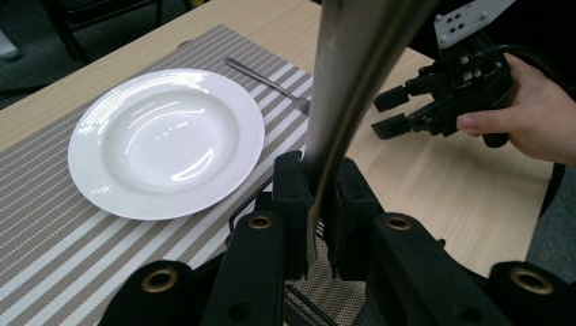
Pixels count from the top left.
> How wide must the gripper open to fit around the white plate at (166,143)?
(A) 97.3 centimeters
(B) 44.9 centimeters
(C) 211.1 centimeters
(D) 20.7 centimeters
(D)
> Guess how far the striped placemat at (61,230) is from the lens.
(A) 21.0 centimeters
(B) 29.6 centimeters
(B)
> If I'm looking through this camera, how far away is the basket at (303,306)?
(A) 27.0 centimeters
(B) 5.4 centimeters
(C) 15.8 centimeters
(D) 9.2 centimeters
(A)
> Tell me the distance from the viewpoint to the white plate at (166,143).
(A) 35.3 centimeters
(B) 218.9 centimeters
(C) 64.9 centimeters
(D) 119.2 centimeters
(A)
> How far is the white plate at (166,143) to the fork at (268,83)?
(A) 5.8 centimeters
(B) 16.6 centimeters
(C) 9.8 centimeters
(B)
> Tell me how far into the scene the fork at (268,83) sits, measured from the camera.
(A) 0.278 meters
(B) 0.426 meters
(B)
